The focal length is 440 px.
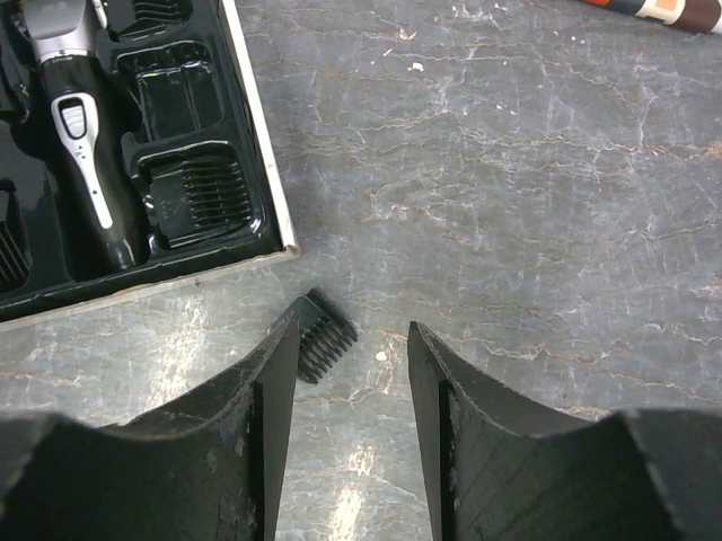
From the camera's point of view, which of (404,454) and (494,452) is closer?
(494,452)

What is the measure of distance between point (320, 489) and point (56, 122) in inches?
10.77

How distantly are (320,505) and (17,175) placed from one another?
26.9cm

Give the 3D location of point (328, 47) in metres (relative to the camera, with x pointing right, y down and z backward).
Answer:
(-0.021, -0.156, -0.306)

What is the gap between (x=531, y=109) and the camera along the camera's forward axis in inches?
12.33

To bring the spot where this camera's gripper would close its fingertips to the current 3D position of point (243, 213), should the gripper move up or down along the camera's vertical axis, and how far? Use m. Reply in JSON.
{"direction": "up", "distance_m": 0.054}

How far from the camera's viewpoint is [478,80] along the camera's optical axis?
31.2 cm

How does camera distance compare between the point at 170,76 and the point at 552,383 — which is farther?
the point at 552,383

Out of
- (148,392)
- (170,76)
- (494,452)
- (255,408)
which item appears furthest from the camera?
(148,392)

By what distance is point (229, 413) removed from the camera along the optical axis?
77 mm

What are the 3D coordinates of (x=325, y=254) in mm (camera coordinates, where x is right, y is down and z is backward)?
(-23, -12, -299)

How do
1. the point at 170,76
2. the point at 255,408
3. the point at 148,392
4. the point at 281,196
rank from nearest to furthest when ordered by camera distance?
the point at 255,408, the point at 281,196, the point at 170,76, the point at 148,392

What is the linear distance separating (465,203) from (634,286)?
0.136m

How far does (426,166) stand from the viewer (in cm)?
30.6

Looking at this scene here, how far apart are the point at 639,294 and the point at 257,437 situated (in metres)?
0.314

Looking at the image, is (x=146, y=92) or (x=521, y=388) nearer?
(x=146, y=92)

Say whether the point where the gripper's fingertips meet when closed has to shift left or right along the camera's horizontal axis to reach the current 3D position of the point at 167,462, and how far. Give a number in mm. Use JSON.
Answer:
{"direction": "left", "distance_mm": 19}

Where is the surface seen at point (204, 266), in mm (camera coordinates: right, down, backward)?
(-85, -3, -243)

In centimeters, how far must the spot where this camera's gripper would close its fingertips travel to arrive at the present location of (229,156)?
15.0

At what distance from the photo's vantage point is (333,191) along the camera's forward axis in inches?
11.87

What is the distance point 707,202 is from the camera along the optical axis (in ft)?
1.045

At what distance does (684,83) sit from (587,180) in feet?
0.349

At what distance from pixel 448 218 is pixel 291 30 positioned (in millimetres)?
170

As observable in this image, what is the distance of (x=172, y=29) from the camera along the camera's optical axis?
0.818ft

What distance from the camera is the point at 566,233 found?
0.310m

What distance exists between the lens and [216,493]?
0.064m

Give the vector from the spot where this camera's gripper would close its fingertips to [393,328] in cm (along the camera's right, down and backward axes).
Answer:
(2.5, 1.8, -15.0)
